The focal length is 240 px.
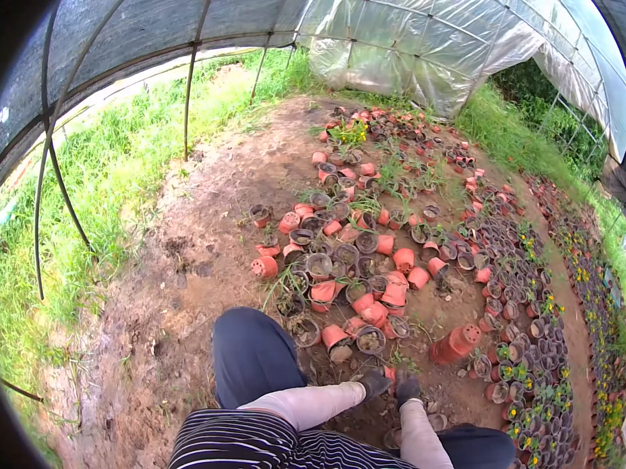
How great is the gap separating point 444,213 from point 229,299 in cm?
129.8

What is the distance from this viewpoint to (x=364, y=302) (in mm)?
830

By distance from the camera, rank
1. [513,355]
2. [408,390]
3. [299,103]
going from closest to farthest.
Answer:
[408,390] → [513,355] → [299,103]

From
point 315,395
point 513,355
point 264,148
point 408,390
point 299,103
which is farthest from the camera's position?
point 299,103

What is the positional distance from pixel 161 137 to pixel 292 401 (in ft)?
6.464

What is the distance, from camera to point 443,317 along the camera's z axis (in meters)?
0.879

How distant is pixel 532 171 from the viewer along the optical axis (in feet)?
6.724

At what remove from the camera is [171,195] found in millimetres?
1281

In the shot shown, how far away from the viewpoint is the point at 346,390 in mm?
425

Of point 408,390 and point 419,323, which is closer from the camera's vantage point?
point 408,390

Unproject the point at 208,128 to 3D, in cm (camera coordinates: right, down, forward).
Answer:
(-87.9, -85.7, 171.1)

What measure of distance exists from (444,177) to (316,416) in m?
1.686

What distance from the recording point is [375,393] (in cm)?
44.7

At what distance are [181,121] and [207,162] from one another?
31.01 inches

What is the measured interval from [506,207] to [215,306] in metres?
2.013

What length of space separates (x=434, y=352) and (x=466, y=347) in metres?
0.169

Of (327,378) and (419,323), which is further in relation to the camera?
(419,323)

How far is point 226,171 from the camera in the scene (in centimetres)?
138.2

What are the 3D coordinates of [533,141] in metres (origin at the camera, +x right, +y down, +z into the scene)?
(2.839, -1.287, 1.985)

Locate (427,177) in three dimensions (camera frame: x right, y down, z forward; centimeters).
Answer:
(75.1, -38.5, 144.5)

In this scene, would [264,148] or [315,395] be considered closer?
[315,395]

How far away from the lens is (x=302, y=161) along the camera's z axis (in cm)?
151.9

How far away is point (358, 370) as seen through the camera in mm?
737
